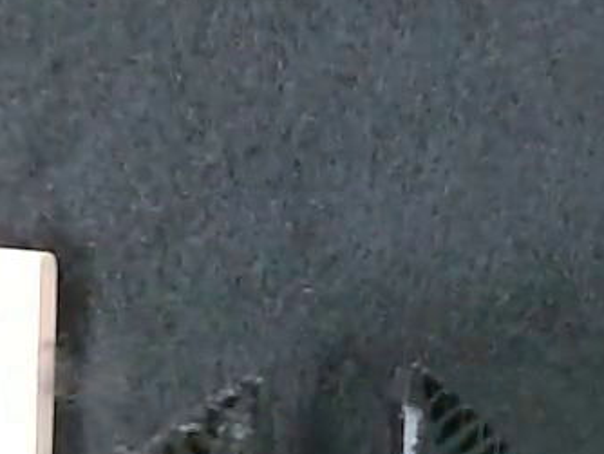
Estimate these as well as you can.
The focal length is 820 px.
The distance from the camera to the spot at pixel (44,203) is 13.6 cm.
The estimated distance from the spot at pixel (192,181) to the spot at pixel (44,203) is 2.4 cm.
As the crow flies, the spot at pixel (570,42) to the spot at pixel (574,395) is 5.8 cm.
In camera coordinates, the spot at pixel (436,152) has a depth of 13.5 cm.
The spot at pixel (494,212) sits 13.5 cm from the camera.
The camera sees the spot at pixel (570,42) at a depth of 13.6 cm.
